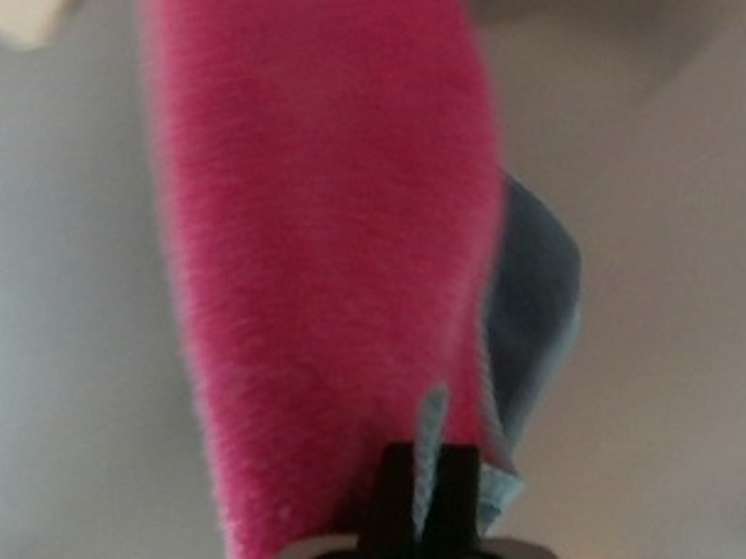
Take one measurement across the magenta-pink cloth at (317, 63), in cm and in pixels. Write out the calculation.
True size ≈ 6.8 cm
Edges: (151, 84), (475, 45)
Size in the image = √((475 − 151)² + (84 − 45)²) = 326 px
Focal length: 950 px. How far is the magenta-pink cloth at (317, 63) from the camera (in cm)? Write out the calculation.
Depth = focal length × true size ÷ size in the image = 950 × 6.8 ÷ 326 = 19.8 cm
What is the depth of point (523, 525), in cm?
60.2
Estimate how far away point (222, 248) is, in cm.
16.8
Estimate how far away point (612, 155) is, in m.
0.372
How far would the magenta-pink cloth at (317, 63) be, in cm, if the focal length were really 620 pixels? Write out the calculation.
Depth = focal length × true size ÷ size in the image = 620 × 6.8 ÷ 326 = 12.9 cm
